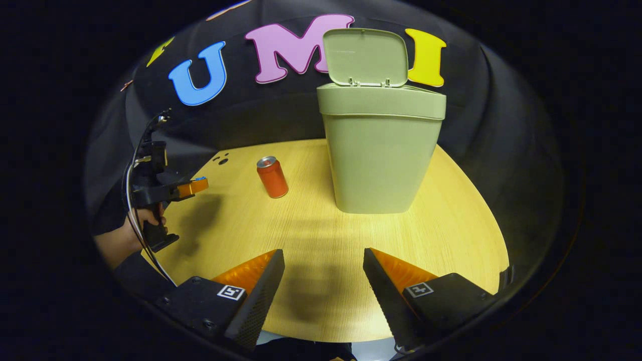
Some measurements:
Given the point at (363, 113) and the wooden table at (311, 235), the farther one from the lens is the wooden table at (311, 235).
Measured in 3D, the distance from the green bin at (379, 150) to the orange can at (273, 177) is 0.26 metres.
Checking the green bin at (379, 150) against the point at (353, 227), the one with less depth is the green bin at (379, 150).
